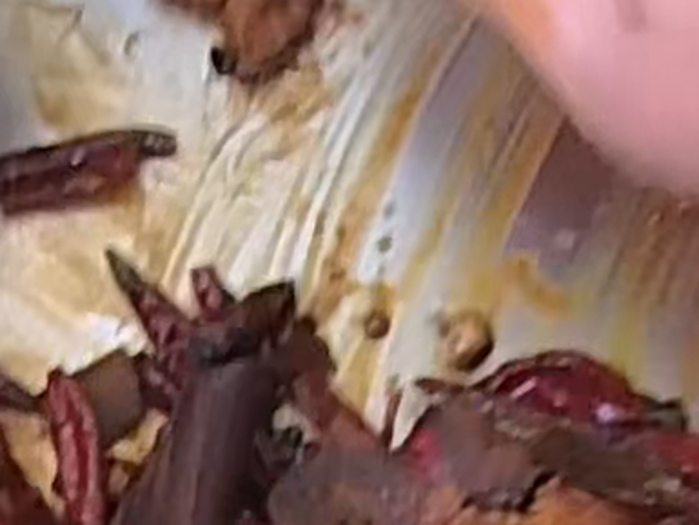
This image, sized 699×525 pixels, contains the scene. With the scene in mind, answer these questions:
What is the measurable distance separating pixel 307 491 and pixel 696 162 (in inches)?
3.87

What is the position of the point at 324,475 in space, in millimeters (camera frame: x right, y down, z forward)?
(-5, 43, 278)

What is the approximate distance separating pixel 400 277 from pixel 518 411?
41 millimetres

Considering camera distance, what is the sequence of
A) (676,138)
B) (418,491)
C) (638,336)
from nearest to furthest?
(676,138), (418,491), (638,336)

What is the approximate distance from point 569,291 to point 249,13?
0.095m

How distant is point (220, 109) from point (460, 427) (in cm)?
9.2

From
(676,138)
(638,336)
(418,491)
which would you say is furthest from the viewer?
(638,336)

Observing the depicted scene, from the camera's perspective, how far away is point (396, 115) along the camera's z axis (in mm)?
318

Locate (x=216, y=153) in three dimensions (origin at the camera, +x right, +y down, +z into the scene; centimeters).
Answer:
(-3.0, -2.5, 31.3)

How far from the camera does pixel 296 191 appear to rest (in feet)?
1.022

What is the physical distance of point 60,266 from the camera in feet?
1.002

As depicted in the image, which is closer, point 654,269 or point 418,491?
point 418,491

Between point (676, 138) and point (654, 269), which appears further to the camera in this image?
point (654, 269)

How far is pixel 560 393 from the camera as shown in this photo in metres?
0.292

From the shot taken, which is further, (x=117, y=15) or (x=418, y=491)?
(x=117, y=15)

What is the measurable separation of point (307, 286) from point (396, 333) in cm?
2.2

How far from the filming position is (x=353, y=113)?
0.318 m

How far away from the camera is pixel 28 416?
293mm

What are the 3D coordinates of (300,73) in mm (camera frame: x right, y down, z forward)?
(-11, -43, 318)

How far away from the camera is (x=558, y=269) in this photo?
0.313m

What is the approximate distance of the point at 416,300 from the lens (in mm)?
306

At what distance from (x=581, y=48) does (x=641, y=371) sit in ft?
0.294

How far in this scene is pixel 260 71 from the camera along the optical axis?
314mm
